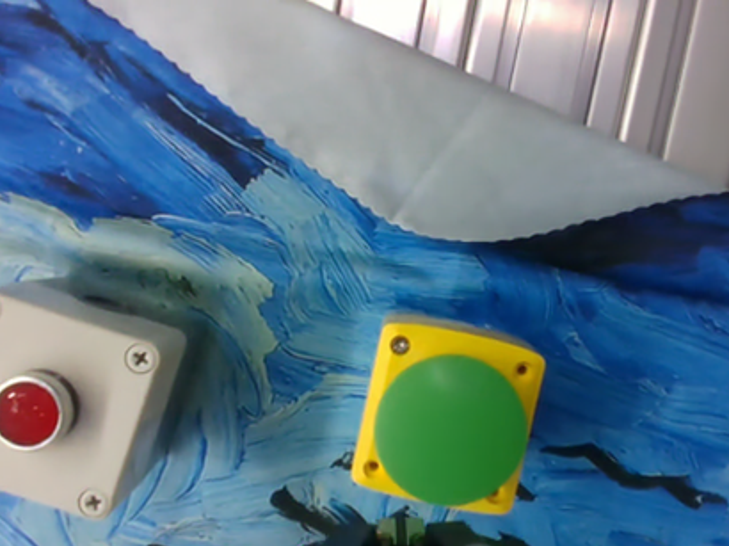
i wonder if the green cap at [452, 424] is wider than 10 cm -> No
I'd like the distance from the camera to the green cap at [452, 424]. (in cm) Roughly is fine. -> Its depth is about 31 cm.
